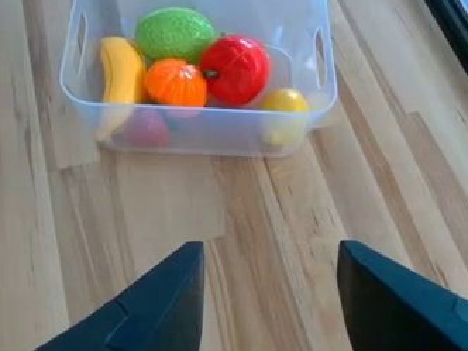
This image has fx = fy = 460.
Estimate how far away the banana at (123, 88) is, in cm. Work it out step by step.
Actual size ≈ 3.3 cm
Endpoints: (104, 88), (143, 90)
Size in pixels = √((143 - 104)² + (90 - 88)²) = 39 px
Depth = focal length × actual size / size in pixels = 460 × 3.3 / 39 = 38.9 cm
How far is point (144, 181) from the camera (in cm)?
37.5
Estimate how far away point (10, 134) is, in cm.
38.1
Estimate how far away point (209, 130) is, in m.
0.35
